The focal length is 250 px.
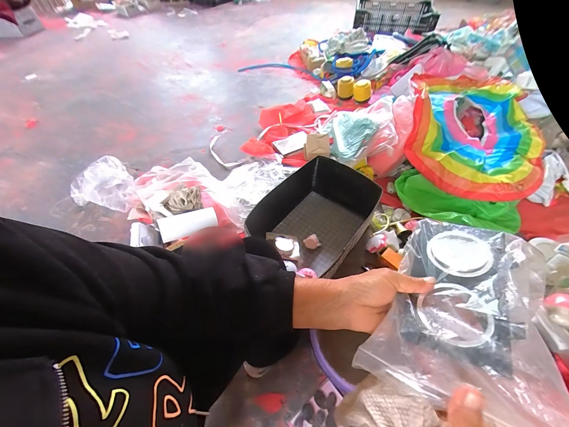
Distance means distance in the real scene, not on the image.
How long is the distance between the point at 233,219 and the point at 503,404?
80.2 cm

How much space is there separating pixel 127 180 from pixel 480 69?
5.851 feet

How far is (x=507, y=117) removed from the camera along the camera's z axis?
3.630 ft

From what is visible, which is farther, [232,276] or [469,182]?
[469,182]

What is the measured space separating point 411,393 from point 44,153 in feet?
5.428

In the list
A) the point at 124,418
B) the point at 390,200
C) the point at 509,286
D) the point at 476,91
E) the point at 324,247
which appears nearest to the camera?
the point at 124,418

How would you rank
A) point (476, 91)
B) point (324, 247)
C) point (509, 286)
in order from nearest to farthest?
point (509, 286), point (324, 247), point (476, 91)

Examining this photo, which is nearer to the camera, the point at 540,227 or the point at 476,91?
the point at 540,227

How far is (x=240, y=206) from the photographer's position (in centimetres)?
93.2

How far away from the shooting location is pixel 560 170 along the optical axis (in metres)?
0.997

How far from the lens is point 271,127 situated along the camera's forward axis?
4.293 ft

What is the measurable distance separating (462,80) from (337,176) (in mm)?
911

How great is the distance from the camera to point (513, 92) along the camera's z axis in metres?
1.131

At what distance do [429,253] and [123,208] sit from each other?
1.087m

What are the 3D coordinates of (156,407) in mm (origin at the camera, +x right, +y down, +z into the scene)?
(-110, 167, 211)

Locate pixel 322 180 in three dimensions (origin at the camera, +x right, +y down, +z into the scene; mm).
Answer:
(156, -134, 1016)

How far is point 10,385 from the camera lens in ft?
0.395

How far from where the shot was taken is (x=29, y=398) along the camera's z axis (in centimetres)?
12.3

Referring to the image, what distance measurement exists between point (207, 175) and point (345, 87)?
114.4cm

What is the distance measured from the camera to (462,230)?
0.319 meters

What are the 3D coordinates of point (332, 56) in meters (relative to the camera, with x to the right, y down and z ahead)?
(0.404, -1.304, 2.045)

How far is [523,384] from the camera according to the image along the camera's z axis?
0.660ft

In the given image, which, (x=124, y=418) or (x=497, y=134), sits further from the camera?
(x=497, y=134)
